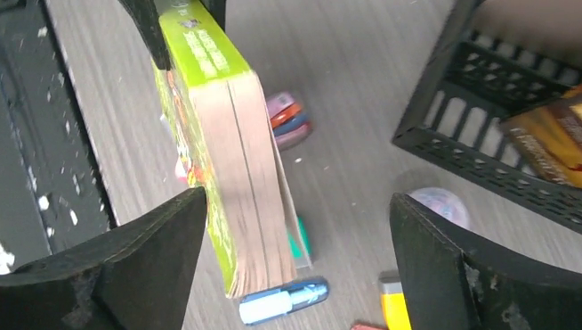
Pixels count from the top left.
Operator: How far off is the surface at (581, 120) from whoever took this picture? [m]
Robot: 0.283 m.
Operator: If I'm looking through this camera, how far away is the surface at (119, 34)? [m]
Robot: About 0.406 m.
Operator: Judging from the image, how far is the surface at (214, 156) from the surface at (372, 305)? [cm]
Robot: I get 29.9 cm.
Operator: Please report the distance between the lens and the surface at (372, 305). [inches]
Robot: Its depth is about 14.8 in.
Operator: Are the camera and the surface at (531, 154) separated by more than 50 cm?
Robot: No.
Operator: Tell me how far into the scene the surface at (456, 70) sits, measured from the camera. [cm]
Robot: Roughly 36.0 cm.
